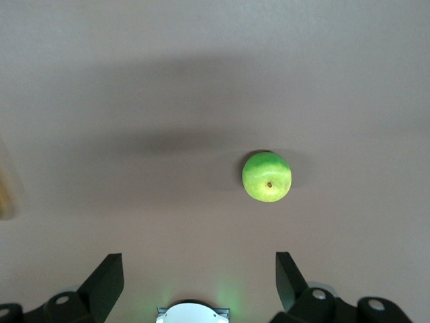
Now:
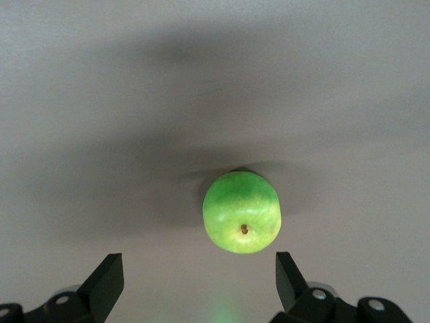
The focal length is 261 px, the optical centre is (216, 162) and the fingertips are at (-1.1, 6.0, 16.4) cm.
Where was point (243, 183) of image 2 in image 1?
[271, 156]
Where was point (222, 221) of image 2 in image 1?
[258, 177]
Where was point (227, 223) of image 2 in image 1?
[261, 178]
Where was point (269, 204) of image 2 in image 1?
[286, 170]
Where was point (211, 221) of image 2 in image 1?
[251, 177]
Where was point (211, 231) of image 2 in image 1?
[249, 184]
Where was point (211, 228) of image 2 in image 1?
[250, 182]
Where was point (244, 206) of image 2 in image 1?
[272, 170]
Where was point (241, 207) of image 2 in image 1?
[270, 170]
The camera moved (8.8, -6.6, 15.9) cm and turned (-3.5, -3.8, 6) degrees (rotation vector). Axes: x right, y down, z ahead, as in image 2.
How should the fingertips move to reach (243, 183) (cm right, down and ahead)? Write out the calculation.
Same point in image 1: (271, 156)
Lens distortion: small
Corrected for the turn = (271, 156) rotated by (3.5, 3.8, -6) degrees = (288, 133)
Disparity in y = 133 - 183 = -50 px
Pixels from centre = 133 - 162 = -29 px
Depth = (focal length · move down - pixels from centre · move ahead) / disparity = (261 · (-6.6) - (-29) · 15.9) / (-50) = (-1722.6 - (-461.1)) / (-50) = -1261.5 / (-50) = 25.2 cm
Right of the camera = (x - centre x) · depth / focal length = (243 - 216) · 25.2 / 261 = 2.6 cm
Down from the camera = (y - centre y) · depth / focal length = (183 - 162) · 25.2 / 261 = 2.0 cm
From the fingertips = (right, down, depth) - fingertips = (2.6, 2.0, 25.2) - (-1.1, 6.0, 16.4) = (3.7, -4.0, 8.8) cm
Between the fingers? no
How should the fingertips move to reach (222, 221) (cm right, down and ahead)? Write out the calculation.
Same point in image 1: (258, 177)
Lens distortion: small
Corrected for the turn = (258, 177) rotated by (3.5, 3.8, -6) degrees = (276, 156)
Disparity in y = 156 - 221 = -65 px
Pixels from centre = 156 - 162 = -6 px
Depth = (focal length · move down - pixels from centre · move ahead) / disparity = (261 · (-6.6) - (-6) · 15.9) / (-65) = (-1722.6 - (-95.4)) / (-65) = -1627.2 / (-65) = 25.0 cm
Right of the camera = (x - centre x) · depth / focal length = (222 - 216) · 25.0 / 261 = 0.6 cm
Down from the camera = (y - centre y) · depth / focal length = (221 - 162) · 25.0 / 261 = 5.7 cm
From the fingertips = (right, down, depth) - fingertips = (0.6, 5.7, 25.0) - (-1.1, 6.0, 16.4) = (1.7, -0.3, 8.6) cm
Between the fingers? no
